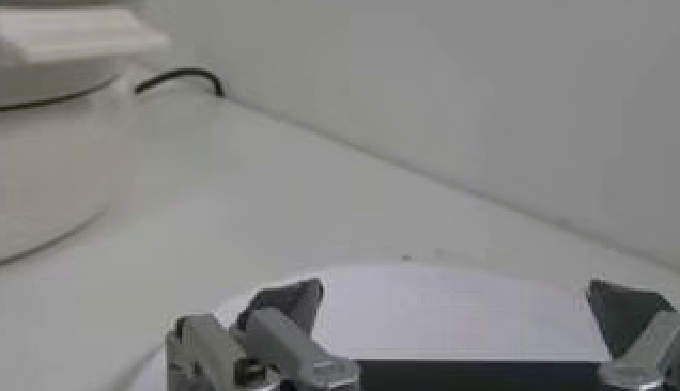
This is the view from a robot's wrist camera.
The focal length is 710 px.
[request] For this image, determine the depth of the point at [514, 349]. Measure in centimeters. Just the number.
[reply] 38.5
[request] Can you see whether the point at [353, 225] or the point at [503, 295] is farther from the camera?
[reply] point at [353, 225]
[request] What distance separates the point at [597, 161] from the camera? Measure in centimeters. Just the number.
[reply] 54.8
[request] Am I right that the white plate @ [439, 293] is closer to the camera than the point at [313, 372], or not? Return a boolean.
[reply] false
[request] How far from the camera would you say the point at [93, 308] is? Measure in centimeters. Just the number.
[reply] 36.8
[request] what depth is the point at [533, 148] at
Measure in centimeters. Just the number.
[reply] 57.1
